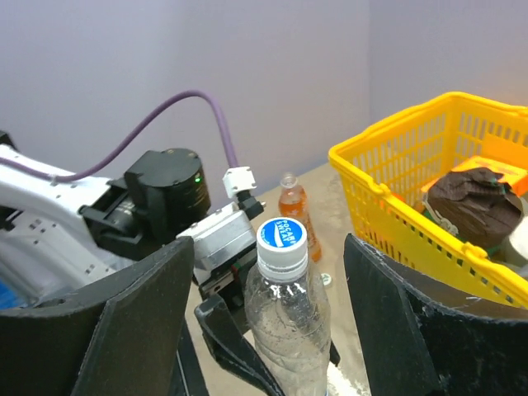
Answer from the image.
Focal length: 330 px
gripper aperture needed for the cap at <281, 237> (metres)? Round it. 0.03 m
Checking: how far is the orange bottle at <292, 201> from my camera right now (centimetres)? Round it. 59 cm
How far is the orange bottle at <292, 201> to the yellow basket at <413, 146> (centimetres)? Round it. 28 cm
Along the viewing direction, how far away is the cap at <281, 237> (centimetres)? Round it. 19 cm
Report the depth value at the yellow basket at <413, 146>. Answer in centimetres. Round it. 65 cm
